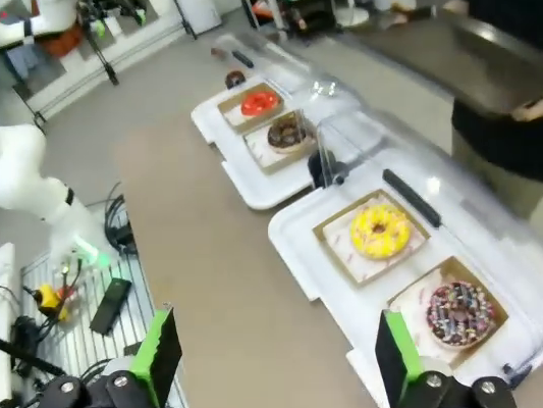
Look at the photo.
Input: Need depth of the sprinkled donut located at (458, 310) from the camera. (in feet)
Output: The estimated depth of the sprinkled donut located at (458, 310) from the camera is 1.4 ft.
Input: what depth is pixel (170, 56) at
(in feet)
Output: Looking through the camera, pixel (170, 56) is about 11.7 ft away.
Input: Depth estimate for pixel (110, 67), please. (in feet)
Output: The camera is separated from pixel (110, 67) by 11.8 ft.
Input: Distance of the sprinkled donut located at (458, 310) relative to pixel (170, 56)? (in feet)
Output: The sprinkled donut located at (458, 310) lies at a distance from pixel (170, 56) of about 12.4 ft.
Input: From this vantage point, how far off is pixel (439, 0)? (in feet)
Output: In this image, the depth of pixel (439, 0) is roughly 9.9 ft.
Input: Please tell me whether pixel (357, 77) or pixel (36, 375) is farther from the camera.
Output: Of pixel (357, 77) and pixel (36, 375), the more distant from the viewpoint is pixel (357, 77).
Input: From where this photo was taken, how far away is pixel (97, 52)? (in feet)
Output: From where the picture was taken, pixel (97, 52) is about 11.4 ft away.
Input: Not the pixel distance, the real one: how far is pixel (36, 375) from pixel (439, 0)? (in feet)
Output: Between pixel (36, 375) and pixel (439, 0), the distance is 13.3 ft.
